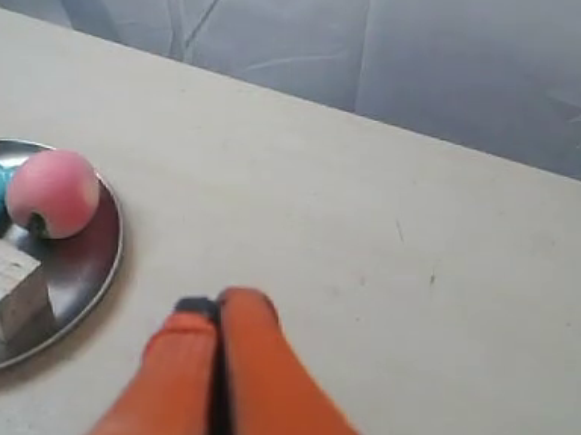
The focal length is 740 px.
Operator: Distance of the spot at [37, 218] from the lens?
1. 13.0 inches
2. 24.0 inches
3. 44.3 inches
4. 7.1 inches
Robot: 2
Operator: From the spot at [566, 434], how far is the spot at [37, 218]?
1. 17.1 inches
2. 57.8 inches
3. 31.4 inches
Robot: 1
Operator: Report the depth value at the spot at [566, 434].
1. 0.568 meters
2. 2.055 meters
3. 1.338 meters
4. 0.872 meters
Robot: 1
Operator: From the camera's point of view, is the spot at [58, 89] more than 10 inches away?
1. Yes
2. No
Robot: 1
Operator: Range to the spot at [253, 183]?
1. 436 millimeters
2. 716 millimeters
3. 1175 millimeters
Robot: 2
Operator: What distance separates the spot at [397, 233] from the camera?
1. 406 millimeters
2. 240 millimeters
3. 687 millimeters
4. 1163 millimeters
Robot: 3
